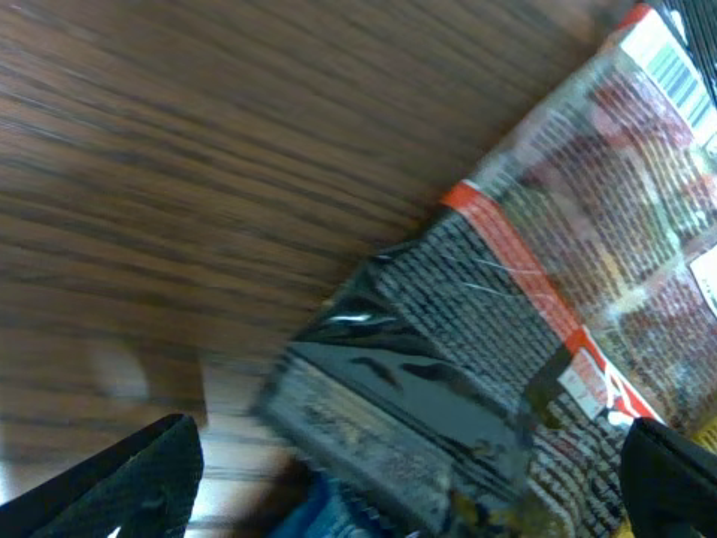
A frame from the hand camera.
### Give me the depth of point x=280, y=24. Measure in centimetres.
10.2 centimetres.

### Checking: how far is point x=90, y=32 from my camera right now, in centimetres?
9.2 centimetres.

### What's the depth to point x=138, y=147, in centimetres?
9.7 centimetres.

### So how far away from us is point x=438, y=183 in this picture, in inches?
4.7 inches.

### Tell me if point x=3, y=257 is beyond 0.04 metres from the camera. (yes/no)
Yes.

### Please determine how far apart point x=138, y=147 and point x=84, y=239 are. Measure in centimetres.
2.0 centimetres.

